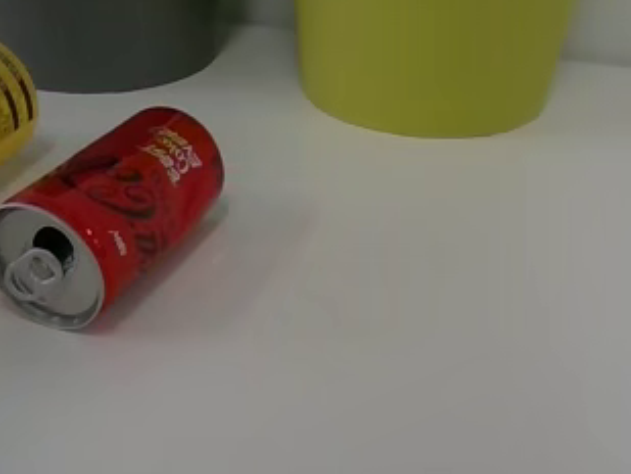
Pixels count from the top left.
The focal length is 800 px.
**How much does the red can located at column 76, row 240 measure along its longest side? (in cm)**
10.9

